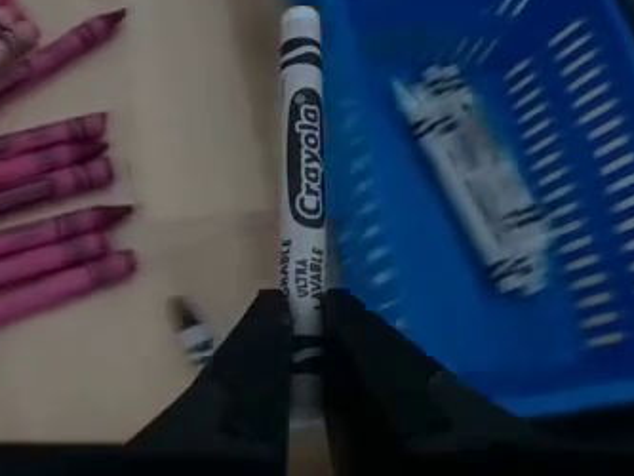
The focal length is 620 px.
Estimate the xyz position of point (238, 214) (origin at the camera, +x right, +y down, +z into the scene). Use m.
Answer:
(-0.028, -0.008, 0.213)

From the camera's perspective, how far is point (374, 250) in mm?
176

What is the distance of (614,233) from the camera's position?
22.8cm

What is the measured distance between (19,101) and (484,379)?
18.3 centimetres

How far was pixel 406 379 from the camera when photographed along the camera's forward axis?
74mm

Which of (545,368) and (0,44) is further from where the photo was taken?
(545,368)

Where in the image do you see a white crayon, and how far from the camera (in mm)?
(299,155), 107 mm

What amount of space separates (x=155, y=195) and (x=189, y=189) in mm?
12

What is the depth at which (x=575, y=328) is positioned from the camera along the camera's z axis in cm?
24.0

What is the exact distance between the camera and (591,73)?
0.23 m

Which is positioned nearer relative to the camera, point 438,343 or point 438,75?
point 438,343

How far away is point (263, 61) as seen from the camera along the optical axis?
23.8cm

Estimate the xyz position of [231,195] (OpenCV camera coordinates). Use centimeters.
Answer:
(-3.0, -1.5, 21.4)

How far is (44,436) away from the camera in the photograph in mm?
168

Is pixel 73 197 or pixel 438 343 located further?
pixel 438 343

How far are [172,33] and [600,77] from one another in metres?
0.16

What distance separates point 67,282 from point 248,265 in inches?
2.33

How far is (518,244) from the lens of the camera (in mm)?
239
